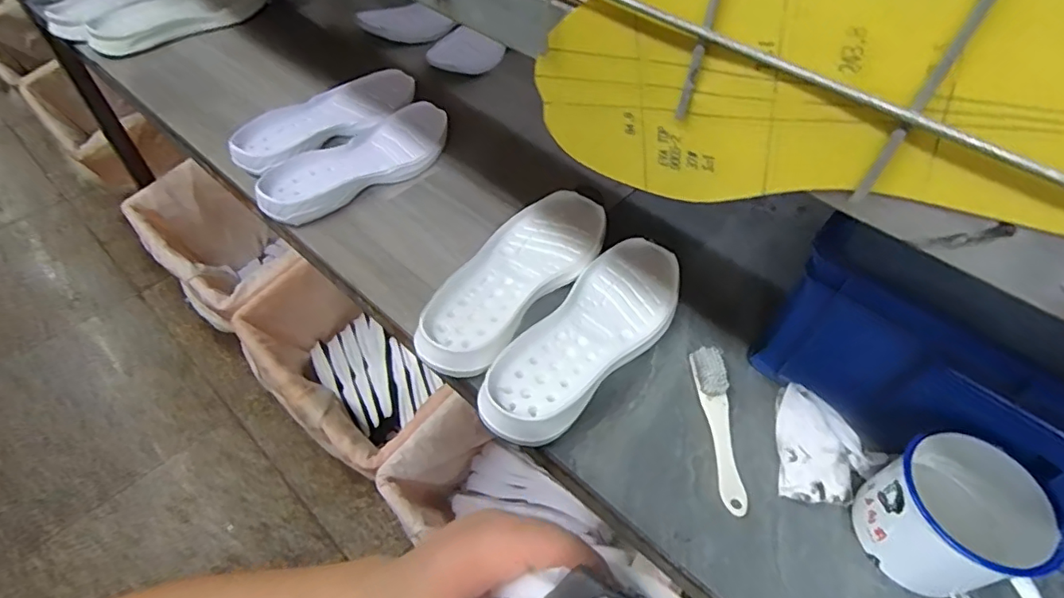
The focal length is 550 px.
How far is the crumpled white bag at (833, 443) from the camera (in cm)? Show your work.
Edges: (803, 385), (803, 502)
True span across the view: about 10.4 cm
Span in pixels = 502 - 385 = 117 px
Distance = focal length * true span / span in pixels = 550 * 10.4 / 117 = 48.9 cm
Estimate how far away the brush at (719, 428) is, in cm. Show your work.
Edges: (702, 346), (742, 516)
True span across the view: about 16.3 cm
Span in pixels = sqrt((742 - 702)^2 + (516 - 346)^2) = 175 px
Distance = focal length * true span / span in pixels = 550 * 16.3 / 175 = 51.2 cm
